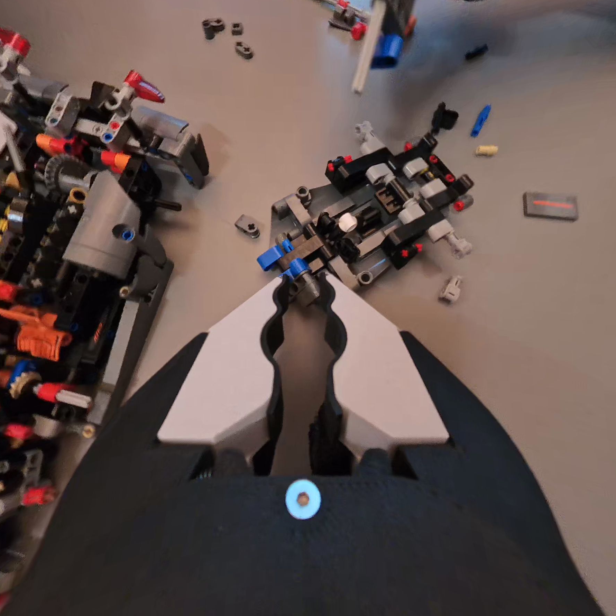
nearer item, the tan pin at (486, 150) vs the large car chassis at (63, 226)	the large car chassis
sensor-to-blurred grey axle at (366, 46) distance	10 centimetres
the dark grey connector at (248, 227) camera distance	17 centimetres
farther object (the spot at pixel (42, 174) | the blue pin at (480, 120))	the blue pin at (480, 120)
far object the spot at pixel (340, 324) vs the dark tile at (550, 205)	the dark tile at (550, 205)
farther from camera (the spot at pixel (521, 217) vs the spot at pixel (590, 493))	the spot at pixel (521, 217)
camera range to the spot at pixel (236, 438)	7 centimetres
